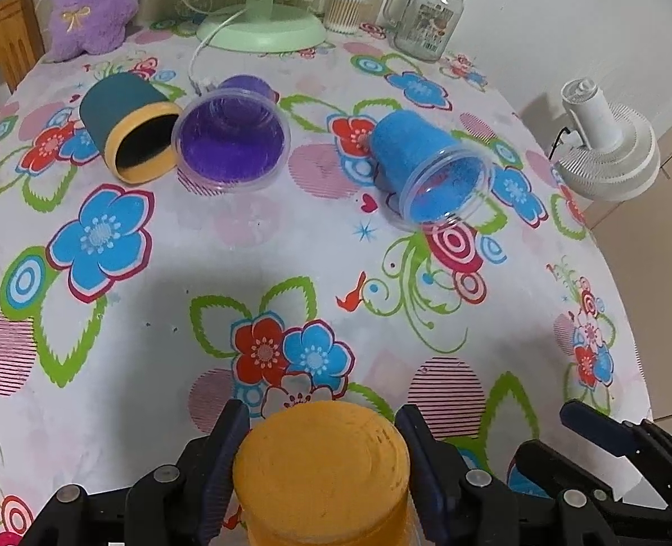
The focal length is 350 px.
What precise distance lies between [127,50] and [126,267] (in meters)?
0.358

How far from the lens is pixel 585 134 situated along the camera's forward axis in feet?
1.881

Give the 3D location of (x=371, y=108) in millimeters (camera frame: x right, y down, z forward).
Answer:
(39, -173, 333)

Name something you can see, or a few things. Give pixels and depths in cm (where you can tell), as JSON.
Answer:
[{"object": "white fan", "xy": [608, 146]}, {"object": "purple cup", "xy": [229, 136], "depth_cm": 26.1}, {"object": "orange cup", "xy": [323, 499], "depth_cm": 7.4}, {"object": "teal cup", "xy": [127, 130], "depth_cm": 18.3}, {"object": "blue cup", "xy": [433, 171]}, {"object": "flowered table", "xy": [146, 320], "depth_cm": 18.1}]

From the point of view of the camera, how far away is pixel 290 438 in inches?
3.63

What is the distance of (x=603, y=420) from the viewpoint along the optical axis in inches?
5.84

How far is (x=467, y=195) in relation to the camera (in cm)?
26.0

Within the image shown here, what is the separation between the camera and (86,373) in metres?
0.156

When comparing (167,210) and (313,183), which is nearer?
(167,210)

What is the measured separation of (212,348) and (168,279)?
0.176 ft

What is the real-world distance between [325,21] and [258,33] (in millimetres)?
149

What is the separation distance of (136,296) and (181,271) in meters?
0.033

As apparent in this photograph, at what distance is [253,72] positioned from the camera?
329 millimetres

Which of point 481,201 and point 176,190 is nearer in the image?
point 176,190

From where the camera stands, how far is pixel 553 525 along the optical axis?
55 millimetres

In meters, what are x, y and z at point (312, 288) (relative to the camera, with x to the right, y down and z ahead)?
(-0.014, 0.010, 0.215)

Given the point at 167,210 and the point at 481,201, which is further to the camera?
the point at 481,201

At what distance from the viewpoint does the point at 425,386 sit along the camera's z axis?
20.1 cm
